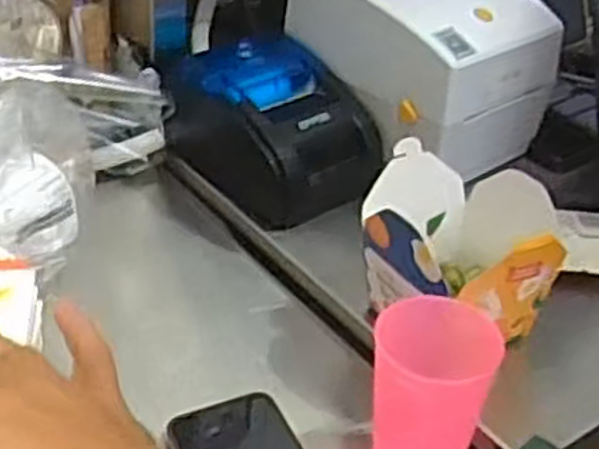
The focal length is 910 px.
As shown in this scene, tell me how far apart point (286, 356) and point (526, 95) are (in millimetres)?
331

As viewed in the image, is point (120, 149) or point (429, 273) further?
point (120, 149)

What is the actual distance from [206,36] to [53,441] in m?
0.73

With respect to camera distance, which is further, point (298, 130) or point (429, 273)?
point (298, 130)

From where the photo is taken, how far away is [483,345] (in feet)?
1.82

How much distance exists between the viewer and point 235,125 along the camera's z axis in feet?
2.61

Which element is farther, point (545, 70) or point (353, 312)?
point (545, 70)

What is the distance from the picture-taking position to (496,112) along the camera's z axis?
0.85 meters

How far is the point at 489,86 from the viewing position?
0.81 meters

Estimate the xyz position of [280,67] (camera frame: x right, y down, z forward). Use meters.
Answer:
(-0.017, -0.148, 0.859)

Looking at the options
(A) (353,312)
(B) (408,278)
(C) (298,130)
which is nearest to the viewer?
(B) (408,278)

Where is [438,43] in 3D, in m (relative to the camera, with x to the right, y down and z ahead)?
(0.118, -0.154, 0.773)

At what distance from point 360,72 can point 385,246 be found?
0.775 ft

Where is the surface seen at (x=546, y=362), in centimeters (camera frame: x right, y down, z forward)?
(22.7, 12.6, 84.5)

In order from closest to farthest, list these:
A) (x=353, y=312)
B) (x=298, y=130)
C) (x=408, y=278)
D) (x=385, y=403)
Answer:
(x=385, y=403), (x=408, y=278), (x=353, y=312), (x=298, y=130)

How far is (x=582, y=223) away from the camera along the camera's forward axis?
0.81m

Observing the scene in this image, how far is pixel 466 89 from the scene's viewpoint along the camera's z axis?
78.2 cm

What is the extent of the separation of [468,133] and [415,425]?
34.0 centimetres

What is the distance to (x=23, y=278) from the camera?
0.52 metres

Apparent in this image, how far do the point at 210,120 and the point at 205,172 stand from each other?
50 millimetres

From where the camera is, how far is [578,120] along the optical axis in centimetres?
95.5

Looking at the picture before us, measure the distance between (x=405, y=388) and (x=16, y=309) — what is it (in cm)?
23.1

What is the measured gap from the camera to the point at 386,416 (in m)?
0.58
